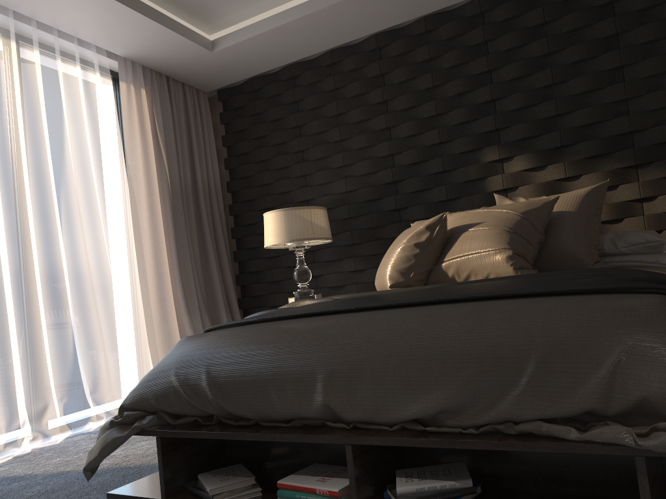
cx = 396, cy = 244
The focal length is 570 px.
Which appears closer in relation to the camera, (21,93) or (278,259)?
(21,93)

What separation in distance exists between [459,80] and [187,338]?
251cm

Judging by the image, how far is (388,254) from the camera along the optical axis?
2.92 meters

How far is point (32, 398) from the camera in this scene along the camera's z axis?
10.4 feet

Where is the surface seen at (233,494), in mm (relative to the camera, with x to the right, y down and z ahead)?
(-539, 832, 1900)

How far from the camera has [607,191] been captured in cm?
344

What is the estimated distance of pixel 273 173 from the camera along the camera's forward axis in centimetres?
465

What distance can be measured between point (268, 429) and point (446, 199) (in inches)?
94.0

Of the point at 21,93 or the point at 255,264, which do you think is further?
the point at 255,264

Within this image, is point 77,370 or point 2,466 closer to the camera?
point 2,466

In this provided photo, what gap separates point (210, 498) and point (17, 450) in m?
1.87

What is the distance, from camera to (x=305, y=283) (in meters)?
3.87

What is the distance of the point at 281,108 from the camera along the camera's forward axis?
4590 millimetres

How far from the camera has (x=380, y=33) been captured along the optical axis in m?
4.15

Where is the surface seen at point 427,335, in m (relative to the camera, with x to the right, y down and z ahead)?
(0.09, 0.26, 1.63)

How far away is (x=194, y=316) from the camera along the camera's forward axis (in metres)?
4.31

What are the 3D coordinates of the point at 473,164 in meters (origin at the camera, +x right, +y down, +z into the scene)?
(0.52, -0.53, 3.85)

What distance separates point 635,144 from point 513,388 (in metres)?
2.42

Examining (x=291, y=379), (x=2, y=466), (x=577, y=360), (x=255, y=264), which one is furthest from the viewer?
(x=255, y=264)

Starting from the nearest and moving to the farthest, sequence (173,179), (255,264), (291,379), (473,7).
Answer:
(291,379), (473,7), (173,179), (255,264)

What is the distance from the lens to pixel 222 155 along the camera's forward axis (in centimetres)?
501

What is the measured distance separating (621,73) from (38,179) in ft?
11.5

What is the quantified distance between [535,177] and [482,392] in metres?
2.40
